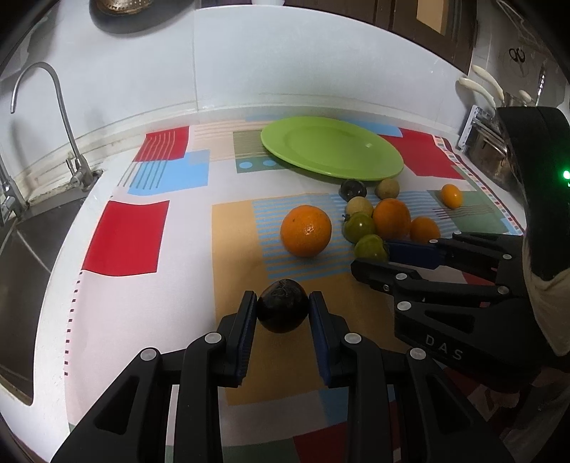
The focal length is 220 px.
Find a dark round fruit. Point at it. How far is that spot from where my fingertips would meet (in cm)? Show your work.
Where the fingertips would meet: at (282, 298), depth ≈ 13.1 cm
Dark round fruit: at (282, 311), depth ≈ 10.4 cm
Ahead = object depth − fingertip depth = 10.4 − 13.1 = -2.7 cm
Right of the fingertips ≈ 0.0 cm
Down from the fingertips ≈ -0.1 cm
Straight-line distance = √(ahead² + right² + down²) = √((-2.7)² + 0.0² + (-0.1)²) = 2.7 cm
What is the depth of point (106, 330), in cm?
11.8
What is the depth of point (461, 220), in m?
0.234
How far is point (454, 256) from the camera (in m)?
0.123
